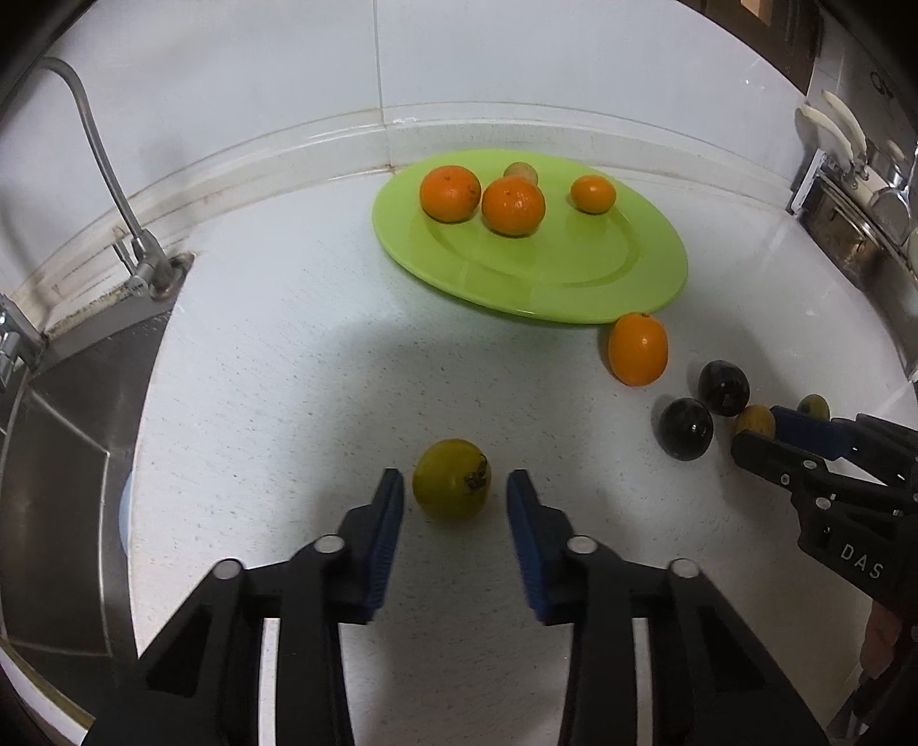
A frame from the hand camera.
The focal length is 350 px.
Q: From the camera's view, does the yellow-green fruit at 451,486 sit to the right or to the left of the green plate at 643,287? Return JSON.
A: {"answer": "left"}
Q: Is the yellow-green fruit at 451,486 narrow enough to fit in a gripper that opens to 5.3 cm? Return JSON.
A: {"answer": true}
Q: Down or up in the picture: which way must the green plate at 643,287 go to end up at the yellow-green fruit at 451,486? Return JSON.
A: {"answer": "down"}
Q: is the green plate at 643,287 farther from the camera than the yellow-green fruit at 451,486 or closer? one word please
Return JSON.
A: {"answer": "farther"}
